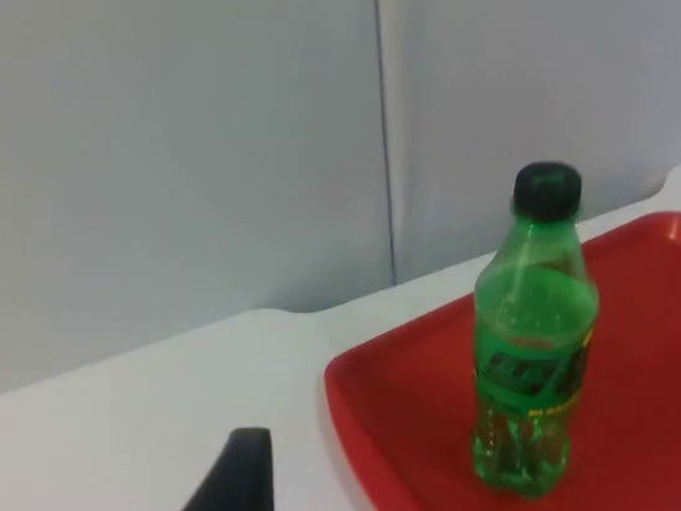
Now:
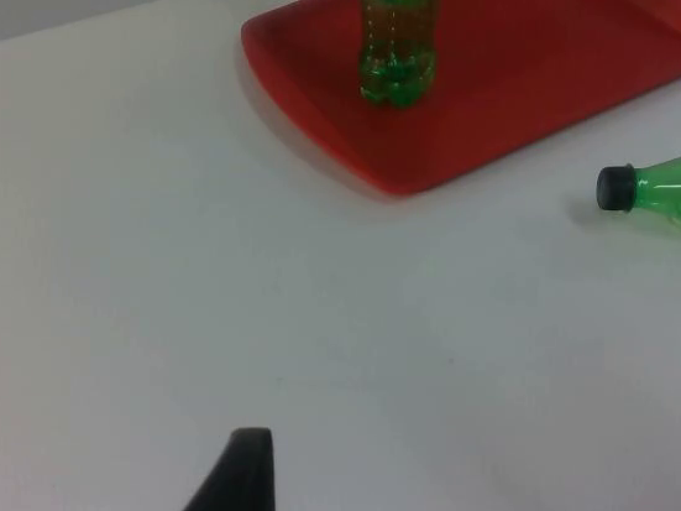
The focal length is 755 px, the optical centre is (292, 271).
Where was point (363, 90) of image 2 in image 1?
[478, 470]
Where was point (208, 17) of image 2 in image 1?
[286, 342]
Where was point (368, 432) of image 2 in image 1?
out of view
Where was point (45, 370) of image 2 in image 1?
out of view
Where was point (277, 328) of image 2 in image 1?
out of view
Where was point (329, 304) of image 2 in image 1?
out of view
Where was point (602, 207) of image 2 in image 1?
out of view
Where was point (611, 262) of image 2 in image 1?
out of view
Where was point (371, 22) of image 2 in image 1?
[491, 421]
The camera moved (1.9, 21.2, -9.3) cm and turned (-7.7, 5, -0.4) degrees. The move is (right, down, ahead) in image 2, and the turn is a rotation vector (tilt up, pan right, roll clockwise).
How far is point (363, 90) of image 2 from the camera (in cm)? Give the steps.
Same point in image 1: (478, 470)
Lens distortion: small
With the camera's turn undone = (478, 470) rotated by (7.7, -5, 0.4) degrees = (405, 363)
Disparity in y = 363 - 90 = 273 px
Pixels from centre = 363 - 271 = 92 px
Depth = (focal length * move down - pixels from centre * move ahead) / disparity = (755 * 21.2 - 92 * (-9.3)) / 273 = (16006 - (-855.6)) / 273 = 16861.6 / 273 = 61.8 cm
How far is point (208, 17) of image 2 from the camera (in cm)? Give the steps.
Same point in image 1: (286, 342)
Lens distortion: small
With the camera's turn undone = (286, 342) rotated by (7.7, -5, 0.4) degrees = (220, 240)
Disparity in y = 240 - 17 = 223 px
Pixels from centre = 240 - 271 = -31 px
Depth = (focal length * move down - pixels from centre * move ahead) / disparity = (755 * 21.2 - (-31) * (-9.3)) / 223 = (16006 - 288.3) / 223 = 15717.7 / 223 = 70.5 cm
